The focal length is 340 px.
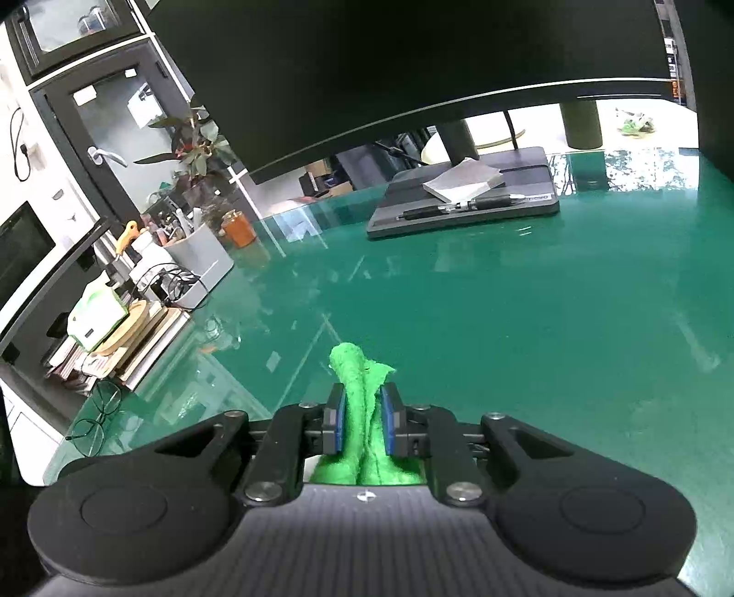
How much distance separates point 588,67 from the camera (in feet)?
0.643

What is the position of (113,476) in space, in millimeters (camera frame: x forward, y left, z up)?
(48, 49, -32)

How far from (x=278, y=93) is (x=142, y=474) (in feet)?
1.314

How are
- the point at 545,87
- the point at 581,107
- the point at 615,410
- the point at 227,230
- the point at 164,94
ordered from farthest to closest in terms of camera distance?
the point at 164,94 → the point at 227,230 → the point at 581,107 → the point at 545,87 → the point at 615,410

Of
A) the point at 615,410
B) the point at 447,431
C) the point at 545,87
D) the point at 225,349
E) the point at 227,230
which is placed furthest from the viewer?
the point at 227,230

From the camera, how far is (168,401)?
1.099 feet

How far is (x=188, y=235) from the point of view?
48.2cm

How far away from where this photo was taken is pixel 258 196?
58.31 inches

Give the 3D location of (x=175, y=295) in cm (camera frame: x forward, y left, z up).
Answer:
(50.7, 30.9, 2.9)

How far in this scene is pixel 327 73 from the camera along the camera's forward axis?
0.296 metres

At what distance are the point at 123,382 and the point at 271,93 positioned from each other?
0.420 metres

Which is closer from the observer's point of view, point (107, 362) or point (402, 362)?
point (402, 362)

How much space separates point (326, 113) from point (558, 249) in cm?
27.7

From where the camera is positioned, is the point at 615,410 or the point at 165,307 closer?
the point at 615,410

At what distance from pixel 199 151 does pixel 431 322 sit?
1.813 feet

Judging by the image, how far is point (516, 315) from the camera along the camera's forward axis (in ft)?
0.747

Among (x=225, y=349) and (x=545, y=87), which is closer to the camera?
(x=545, y=87)

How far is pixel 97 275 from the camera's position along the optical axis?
92.5 cm

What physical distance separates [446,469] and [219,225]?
0.646 metres

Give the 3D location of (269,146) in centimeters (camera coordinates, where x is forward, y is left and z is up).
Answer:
(39.1, 11.9, 21.2)

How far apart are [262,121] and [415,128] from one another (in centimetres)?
19.0

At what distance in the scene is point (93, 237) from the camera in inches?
27.05

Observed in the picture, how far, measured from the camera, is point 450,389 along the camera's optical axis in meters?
0.209
